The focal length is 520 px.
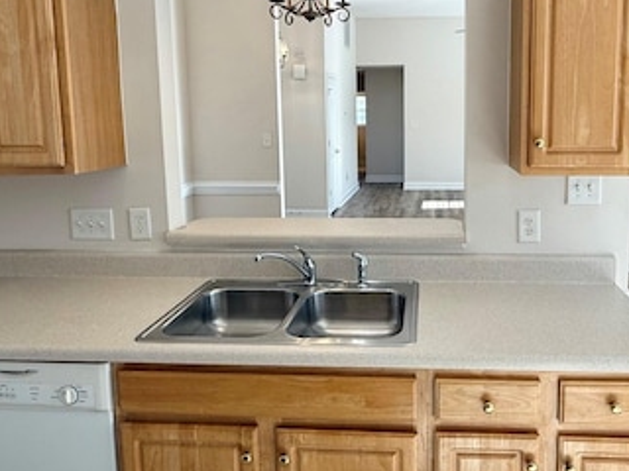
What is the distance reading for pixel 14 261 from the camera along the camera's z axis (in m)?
2.39

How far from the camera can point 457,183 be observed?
8480 millimetres

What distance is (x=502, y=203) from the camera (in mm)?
1892

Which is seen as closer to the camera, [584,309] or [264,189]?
[584,309]

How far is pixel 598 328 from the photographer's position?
1.49m

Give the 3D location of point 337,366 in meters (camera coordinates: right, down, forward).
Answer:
(0.08, 0.35, 1.50)

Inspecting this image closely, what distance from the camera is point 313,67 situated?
6004 millimetres

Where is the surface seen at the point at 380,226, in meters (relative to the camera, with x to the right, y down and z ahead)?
(0.29, -0.05, 2.16)

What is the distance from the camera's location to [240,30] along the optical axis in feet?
14.2

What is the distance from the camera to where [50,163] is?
6.29 ft

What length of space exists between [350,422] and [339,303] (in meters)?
0.54

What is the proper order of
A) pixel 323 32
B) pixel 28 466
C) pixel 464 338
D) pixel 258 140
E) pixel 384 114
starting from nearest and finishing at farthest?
pixel 464 338, pixel 28 466, pixel 258 140, pixel 323 32, pixel 384 114

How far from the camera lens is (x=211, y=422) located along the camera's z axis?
5.41 ft

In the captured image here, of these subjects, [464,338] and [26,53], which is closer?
[464,338]

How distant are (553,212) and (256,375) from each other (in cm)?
119

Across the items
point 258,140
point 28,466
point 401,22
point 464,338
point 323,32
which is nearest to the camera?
point 464,338

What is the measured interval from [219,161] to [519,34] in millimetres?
3272

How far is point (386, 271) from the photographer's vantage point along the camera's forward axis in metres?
2.04

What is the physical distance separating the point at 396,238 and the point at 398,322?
0.34m

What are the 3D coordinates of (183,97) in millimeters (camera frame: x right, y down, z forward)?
(-1057, -1199, 4533)

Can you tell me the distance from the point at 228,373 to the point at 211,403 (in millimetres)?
104

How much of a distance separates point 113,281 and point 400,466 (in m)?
1.32

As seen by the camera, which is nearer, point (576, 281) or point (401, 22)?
point (576, 281)
